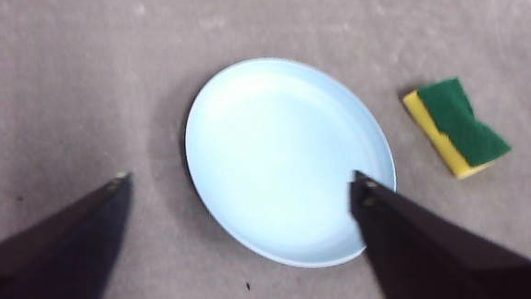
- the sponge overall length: 10.4 centimetres
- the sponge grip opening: 5.6 centimetres
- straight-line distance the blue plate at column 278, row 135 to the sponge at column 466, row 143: 20.7 centimetres
